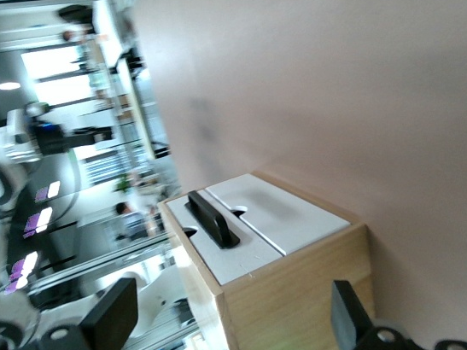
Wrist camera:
end effector approach distance the handle seen at column 213, row 218: 11 inches.
the handle seen at column 213, row 218 left/right of gripper: Left.
